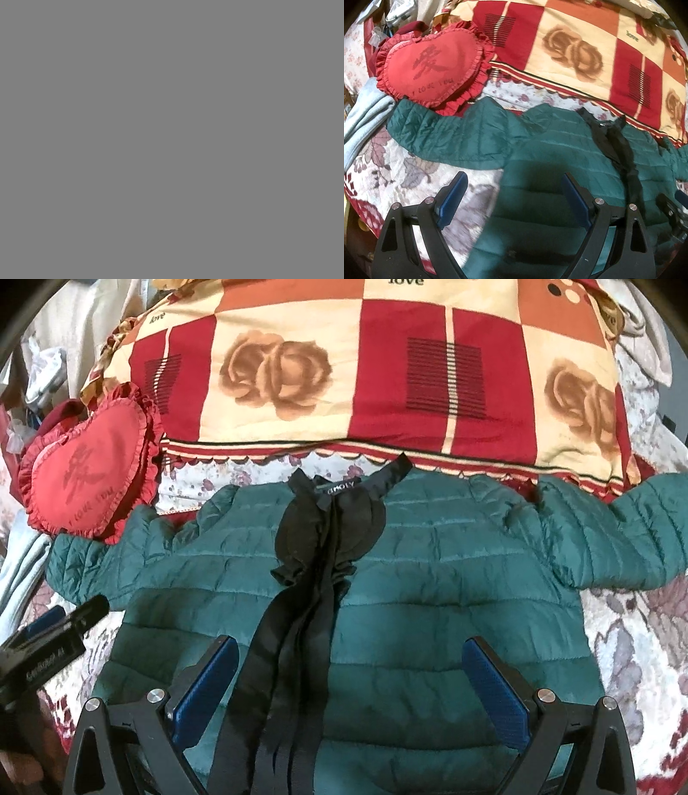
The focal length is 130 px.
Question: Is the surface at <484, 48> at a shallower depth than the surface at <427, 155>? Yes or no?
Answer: No

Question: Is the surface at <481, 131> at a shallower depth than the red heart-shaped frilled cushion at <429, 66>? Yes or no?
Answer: Yes

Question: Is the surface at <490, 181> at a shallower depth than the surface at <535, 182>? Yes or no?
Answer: No

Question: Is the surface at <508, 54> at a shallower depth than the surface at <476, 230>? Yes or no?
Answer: No

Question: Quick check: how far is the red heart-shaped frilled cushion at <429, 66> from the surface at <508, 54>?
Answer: About 24.2 cm, straight-line.

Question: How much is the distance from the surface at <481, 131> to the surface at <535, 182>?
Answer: Estimated: 13.4 cm.

